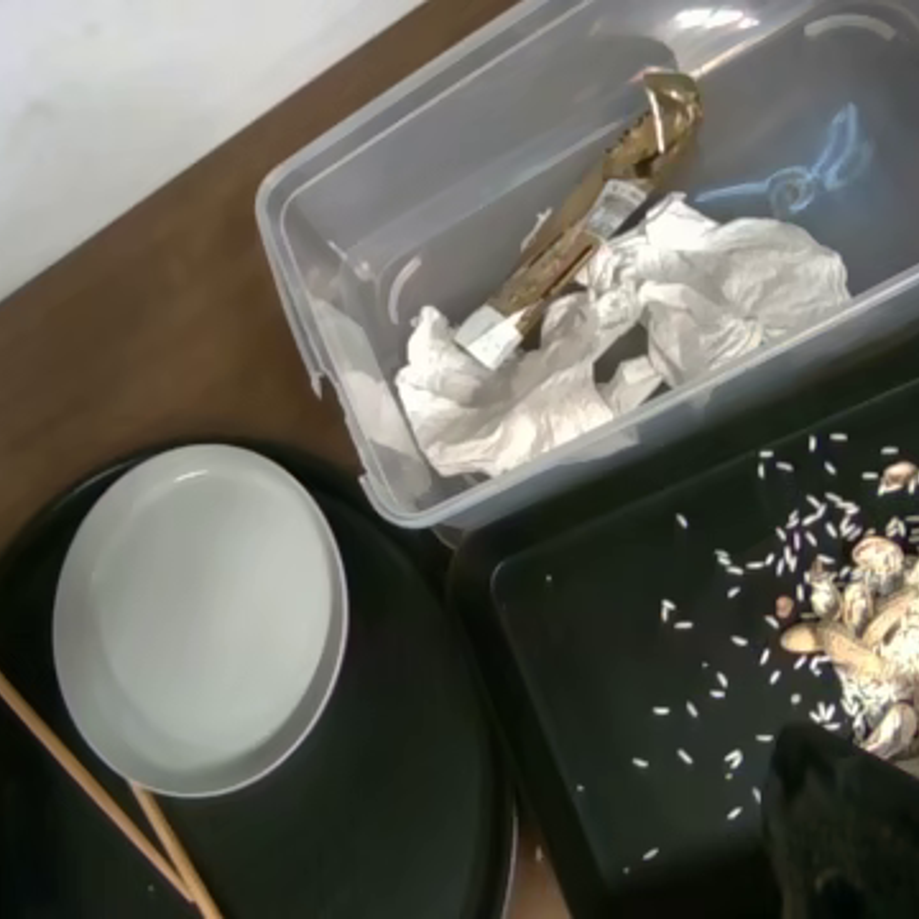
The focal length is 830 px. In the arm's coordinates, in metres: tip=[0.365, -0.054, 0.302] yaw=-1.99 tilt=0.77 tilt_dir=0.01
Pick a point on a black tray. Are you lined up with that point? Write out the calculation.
Black tray: at (567, 573)
Spot straight below the gripper: (631, 698)
Gap right in the image ≈ -0.025 m
Gap up in the image ≈ 0.057 m
Image right, in the arm's axes = (cos(yaw), sin(yaw)) = (cos(-1.99), sin(-1.99)) = (-0.407, -0.913)
Image up, in the arm's axes = (-sin(yaw), cos(yaw)) = (0.913, -0.407)
Move = gap right × image right + gap up × image up = -0.025 × (-0.407, -0.913) + 0.057 × (0.913, -0.407) = (0.062, 0.000) m
Goal = tip + move = (0.365, -0.054) + (0.062, 0.000) = (0.427, -0.054) m
Distance to move = √(0.062² + 0.000²) = 0.062 m
Lined up (within 0.02 m)? 0.062 ≥ 0.02, so no
